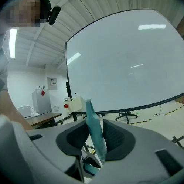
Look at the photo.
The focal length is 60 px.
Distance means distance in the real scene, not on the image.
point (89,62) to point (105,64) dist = 126 millimetres
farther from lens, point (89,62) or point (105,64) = point (89,62)
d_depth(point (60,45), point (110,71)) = 1219 millimetres
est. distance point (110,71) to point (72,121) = 2532 millimetres
